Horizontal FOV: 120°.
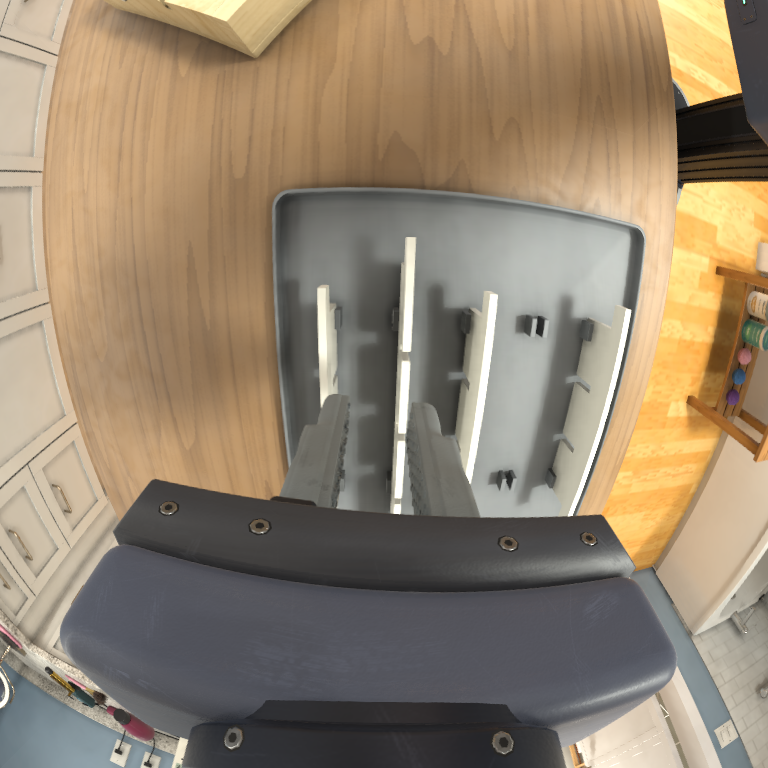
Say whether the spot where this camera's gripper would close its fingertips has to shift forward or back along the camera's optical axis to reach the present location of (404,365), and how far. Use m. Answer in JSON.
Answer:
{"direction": "forward", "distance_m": 0.058}

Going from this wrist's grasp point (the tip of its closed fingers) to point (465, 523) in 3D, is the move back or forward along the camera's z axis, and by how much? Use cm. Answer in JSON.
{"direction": "back", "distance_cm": 9.0}

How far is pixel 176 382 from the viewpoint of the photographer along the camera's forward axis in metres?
0.284

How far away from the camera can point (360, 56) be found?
7.39 inches

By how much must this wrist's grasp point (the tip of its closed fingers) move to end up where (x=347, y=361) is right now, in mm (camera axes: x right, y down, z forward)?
(-25, -32, 110)

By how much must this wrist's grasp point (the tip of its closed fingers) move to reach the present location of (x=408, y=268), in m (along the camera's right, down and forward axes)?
(0.016, -0.080, 0.036)

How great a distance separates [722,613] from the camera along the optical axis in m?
1.060

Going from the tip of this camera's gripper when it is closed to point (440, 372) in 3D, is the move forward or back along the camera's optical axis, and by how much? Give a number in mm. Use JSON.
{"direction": "forward", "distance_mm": 114}

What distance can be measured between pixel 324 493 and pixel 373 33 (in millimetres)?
294

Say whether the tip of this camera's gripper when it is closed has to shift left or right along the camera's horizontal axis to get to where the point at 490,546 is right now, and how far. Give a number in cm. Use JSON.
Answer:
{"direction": "right", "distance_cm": 2.4}

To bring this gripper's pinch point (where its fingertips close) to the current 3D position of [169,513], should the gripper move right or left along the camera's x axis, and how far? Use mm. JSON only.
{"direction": "left", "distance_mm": 42}

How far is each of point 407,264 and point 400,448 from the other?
4.70 inches

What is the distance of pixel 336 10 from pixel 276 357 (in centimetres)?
28.0

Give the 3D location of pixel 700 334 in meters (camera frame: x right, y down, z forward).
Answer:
(1.234, -0.193, 1.053)

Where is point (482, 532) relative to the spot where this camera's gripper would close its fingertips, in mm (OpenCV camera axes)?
(23, 16, -92)

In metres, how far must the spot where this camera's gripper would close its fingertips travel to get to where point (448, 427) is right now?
0.144

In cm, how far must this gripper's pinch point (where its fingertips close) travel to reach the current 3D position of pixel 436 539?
9.7

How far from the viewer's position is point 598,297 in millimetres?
252

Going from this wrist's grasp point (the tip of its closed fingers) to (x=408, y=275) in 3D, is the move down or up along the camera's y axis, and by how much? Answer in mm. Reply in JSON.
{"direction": "up", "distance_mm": 76}

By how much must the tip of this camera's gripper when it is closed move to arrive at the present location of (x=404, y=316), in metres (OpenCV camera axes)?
(0.014, -0.054, 0.047)
